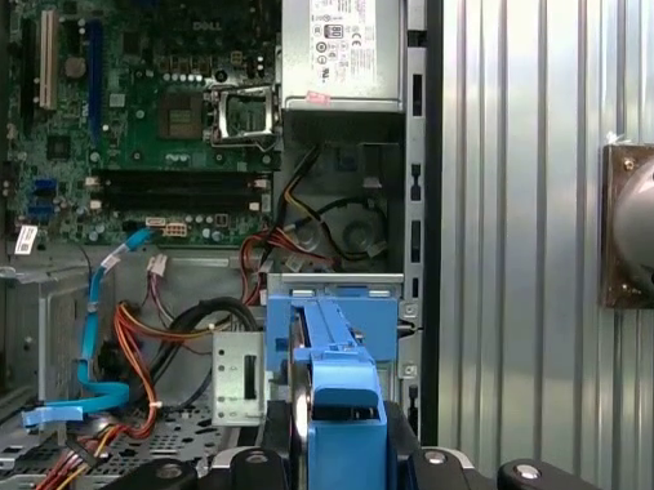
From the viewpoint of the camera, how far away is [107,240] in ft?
1.490

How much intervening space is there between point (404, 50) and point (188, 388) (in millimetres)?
346

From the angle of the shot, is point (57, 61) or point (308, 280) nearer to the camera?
point (308, 280)

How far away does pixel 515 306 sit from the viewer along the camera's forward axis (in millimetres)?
503

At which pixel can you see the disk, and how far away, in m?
[343, 405], 0.138 m

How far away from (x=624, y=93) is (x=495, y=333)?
267 millimetres

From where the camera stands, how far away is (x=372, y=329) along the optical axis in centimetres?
31.9

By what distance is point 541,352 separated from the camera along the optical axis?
19.96 inches

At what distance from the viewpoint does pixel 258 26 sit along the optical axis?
0.454 meters

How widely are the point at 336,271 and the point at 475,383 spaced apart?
0.184m

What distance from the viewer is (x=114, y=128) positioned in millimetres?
450

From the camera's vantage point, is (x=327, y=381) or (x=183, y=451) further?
(x=183, y=451)

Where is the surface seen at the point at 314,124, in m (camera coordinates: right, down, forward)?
(-0.009, -0.087, 0.364)

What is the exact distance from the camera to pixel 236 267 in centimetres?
46.7

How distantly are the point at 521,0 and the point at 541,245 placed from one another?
239 millimetres

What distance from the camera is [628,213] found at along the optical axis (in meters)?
0.479

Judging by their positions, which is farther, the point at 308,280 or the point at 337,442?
the point at 308,280

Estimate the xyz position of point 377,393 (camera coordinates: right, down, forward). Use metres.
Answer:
(0.013, 0.040, 0.138)
